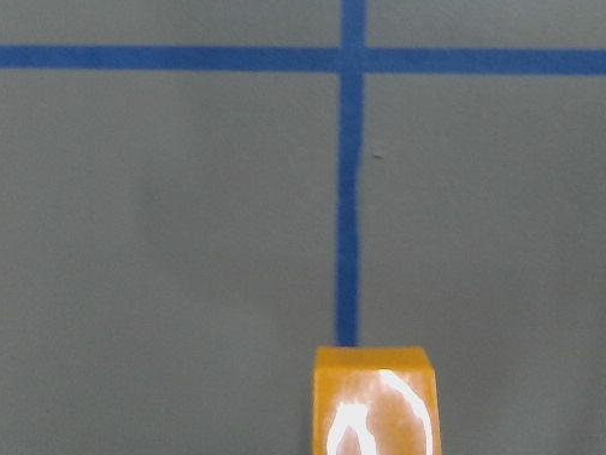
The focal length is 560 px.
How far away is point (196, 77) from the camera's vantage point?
0.23 metres

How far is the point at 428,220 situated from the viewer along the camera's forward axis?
22.2cm

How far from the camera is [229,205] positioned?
23.2 centimetres

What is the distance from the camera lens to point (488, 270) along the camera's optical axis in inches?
8.66

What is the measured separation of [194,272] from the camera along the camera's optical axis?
0.774 ft

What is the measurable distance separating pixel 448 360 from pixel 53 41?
0.690 ft

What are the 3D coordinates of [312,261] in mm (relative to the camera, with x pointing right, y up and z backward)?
(4, -14, -229)

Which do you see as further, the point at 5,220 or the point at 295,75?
the point at 5,220

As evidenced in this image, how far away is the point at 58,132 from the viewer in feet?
0.78

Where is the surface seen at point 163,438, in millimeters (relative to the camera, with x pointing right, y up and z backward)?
(-59, -89, -242)

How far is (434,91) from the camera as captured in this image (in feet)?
0.71

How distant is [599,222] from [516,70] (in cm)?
6.8

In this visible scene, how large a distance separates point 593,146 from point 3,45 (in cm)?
24.7

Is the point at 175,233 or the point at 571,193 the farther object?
the point at 175,233

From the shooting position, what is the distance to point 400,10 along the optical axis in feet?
0.71

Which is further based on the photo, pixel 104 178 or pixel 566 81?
pixel 104 178

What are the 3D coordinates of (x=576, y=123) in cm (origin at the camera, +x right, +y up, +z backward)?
(10.7, 4.0, -21.1)

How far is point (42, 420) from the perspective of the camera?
24.9 centimetres

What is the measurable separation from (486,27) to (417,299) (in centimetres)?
11.2

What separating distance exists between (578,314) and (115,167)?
0.648ft

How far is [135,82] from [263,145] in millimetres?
60
